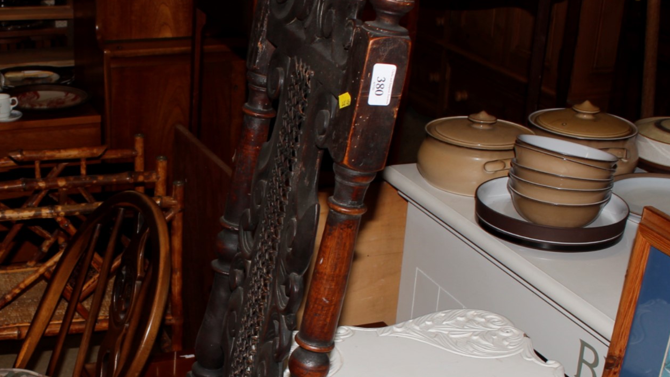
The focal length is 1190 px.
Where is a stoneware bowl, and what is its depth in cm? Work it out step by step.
Location: (563, 158)
Edges: (516, 148), (616, 168)
Size in the image = sqrt((616 - 516)^2 + (168 - 148)^2) = 102 px
Real size: about 16.2 cm
Distance = focal length * real size / size in the image = 1190 * 16.2 / 102 = 189.0 cm
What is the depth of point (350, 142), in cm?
138.6
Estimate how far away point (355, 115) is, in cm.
137.5
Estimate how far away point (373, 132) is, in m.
1.373
